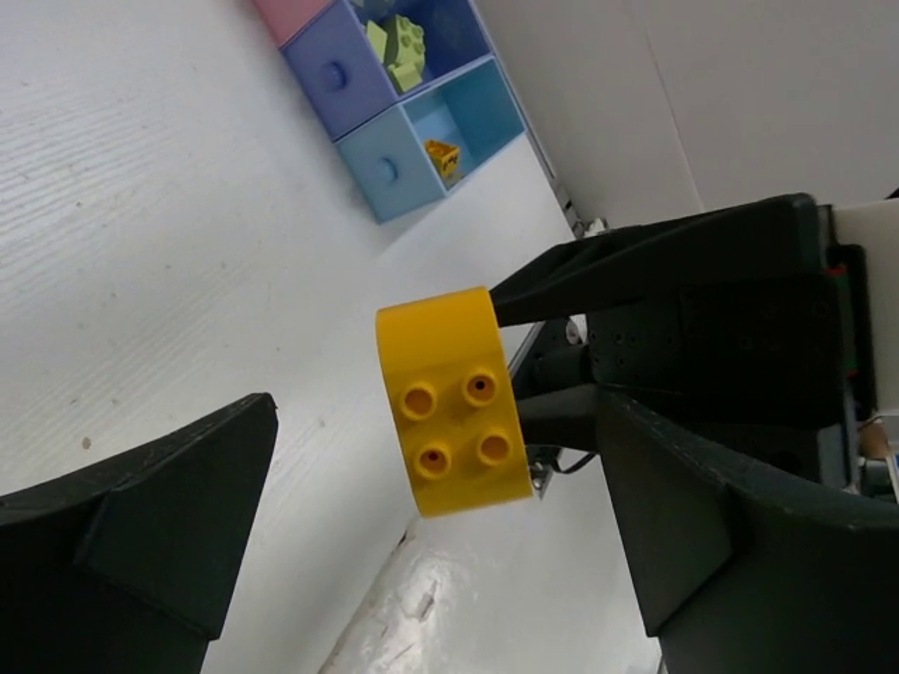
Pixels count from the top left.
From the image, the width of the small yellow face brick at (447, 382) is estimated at 0.031 m.
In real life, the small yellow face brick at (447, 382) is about 0.057 m long.
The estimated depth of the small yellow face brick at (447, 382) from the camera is 0.141 m.
